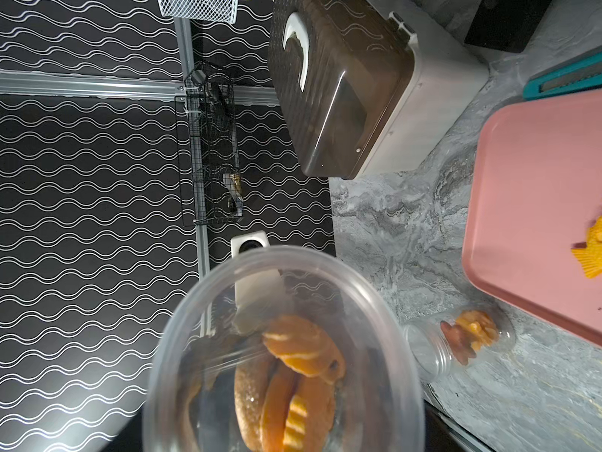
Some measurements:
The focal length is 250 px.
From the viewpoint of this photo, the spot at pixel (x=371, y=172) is 408 mm away.
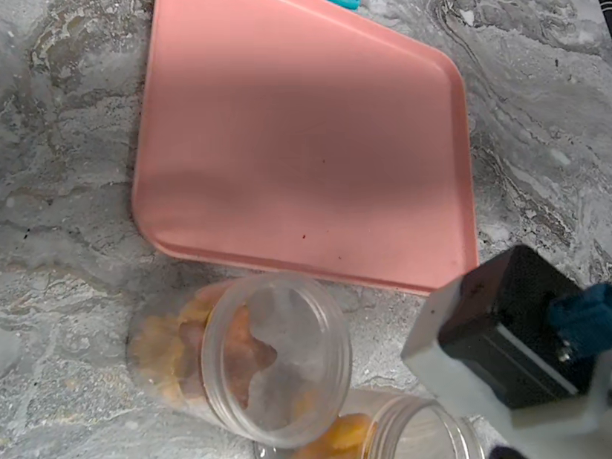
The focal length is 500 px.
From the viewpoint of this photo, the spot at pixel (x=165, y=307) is 304 mm away.
